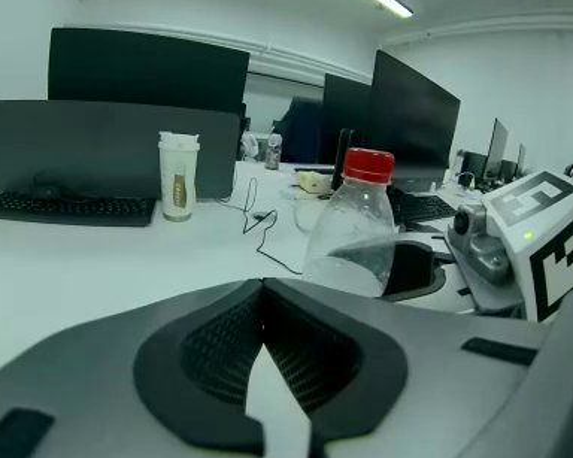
The bottle at (357, 227) is at a depth of 14.7 cm.
The surface at (309, 217) is at a depth of 63.1 cm.
The surface at (123, 249) is at a depth of 34.3 cm.
The surface at (99, 227) is at a depth of 37.5 cm.
The surface at (97, 0) is at a depth of 128.6 cm.
